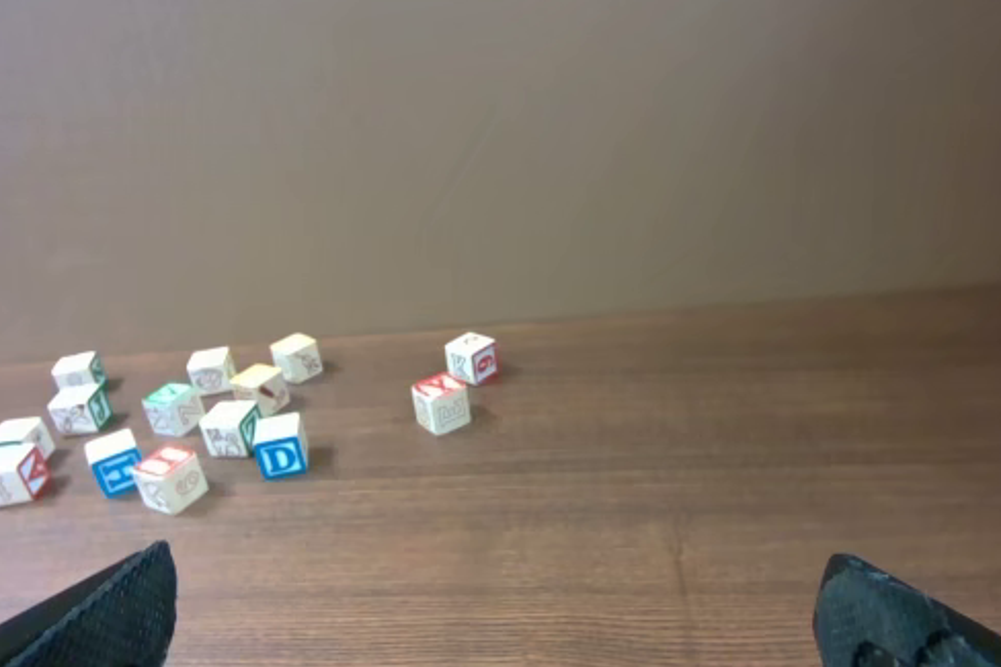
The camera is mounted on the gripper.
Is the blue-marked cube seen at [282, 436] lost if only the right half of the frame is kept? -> yes
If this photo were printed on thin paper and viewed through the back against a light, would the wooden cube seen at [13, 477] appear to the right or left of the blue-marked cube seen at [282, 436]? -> right
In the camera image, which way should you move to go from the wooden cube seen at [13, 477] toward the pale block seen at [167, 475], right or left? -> right
